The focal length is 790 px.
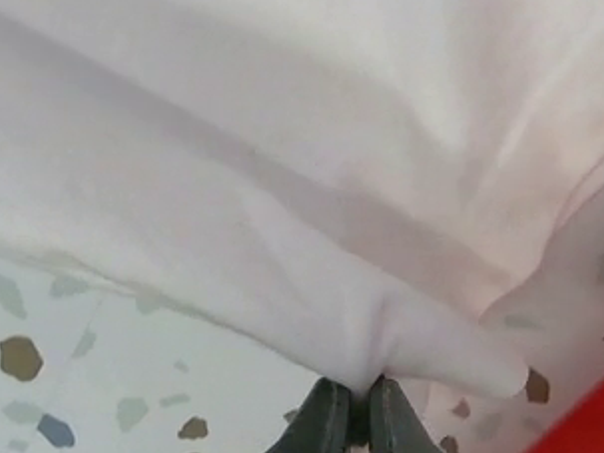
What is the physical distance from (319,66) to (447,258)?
5.6 cm

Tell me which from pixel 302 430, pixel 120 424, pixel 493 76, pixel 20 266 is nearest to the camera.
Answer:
pixel 302 430

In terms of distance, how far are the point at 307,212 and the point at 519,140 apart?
0.176 feet

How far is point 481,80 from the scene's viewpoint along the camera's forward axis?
0.593 ft

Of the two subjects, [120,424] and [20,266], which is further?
[120,424]

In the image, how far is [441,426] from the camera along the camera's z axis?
0.247 m

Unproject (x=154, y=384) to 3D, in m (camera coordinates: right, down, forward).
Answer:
(-0.047, 0.051, 0.254)

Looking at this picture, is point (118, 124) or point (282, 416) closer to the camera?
point (118, 124)

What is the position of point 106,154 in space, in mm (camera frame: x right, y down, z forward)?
(-47, -17, 197)

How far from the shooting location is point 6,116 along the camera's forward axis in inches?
7.72

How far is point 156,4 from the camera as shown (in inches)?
7.28

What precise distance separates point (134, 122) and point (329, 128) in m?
0.047

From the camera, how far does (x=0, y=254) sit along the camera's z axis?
0.221 meters

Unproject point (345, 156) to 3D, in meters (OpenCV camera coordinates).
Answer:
(0.011, -0.017, 0.191)

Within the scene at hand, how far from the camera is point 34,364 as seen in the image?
10.09 inches

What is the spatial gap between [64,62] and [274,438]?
135 mm

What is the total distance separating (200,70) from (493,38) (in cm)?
6.8

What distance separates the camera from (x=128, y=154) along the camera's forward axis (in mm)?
196

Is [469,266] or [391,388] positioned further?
[469,266]

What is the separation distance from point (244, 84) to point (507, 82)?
6.1cm

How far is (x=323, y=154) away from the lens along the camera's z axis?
0.629ft

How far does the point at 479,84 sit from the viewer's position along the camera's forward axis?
0.181m

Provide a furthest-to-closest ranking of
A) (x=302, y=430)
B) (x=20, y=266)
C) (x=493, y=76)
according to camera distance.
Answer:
(x=20, y=266) → (x=493, y=76) → (x=302, y=430)
